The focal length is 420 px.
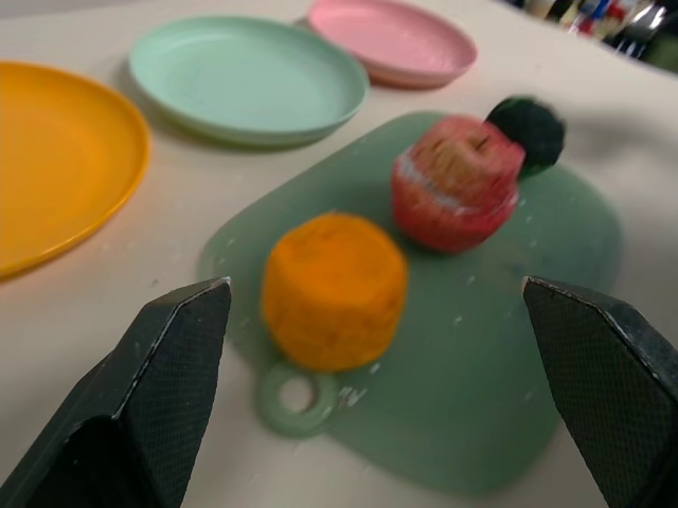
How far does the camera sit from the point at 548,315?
0.088 metres

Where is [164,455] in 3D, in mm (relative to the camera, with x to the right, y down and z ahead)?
(-28, 32, 66)

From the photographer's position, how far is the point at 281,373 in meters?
0.193

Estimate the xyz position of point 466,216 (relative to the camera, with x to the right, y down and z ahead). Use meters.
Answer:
(0.069, -0.021, 0.230)

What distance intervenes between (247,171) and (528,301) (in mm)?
230

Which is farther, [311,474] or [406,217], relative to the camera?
[406,217]

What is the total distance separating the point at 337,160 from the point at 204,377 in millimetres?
250

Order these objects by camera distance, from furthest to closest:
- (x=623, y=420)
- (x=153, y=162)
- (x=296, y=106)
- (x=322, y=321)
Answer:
(x=296, y=106), (x=153, y=162), (x=322, y=321), (x=623, y=420)

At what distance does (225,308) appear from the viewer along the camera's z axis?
0.095m

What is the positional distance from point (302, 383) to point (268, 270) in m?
0.056

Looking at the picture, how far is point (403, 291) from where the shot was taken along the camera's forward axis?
0.600ft

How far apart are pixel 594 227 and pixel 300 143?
0.232 meters

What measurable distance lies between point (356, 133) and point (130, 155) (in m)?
0.171

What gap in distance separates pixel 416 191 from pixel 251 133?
4.90 inches

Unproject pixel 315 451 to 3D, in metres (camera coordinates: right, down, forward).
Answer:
(-0.011, 0.083, 0.175)

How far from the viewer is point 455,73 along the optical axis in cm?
42.1

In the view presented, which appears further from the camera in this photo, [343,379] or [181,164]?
[181,164]

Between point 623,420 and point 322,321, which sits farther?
point 322,321

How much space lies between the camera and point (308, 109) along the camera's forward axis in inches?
13.75

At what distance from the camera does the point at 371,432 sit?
0.597 feet

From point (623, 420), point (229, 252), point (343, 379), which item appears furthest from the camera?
point (229, 252)

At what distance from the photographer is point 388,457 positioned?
0.177 m

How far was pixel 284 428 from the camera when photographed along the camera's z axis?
179 millimetres
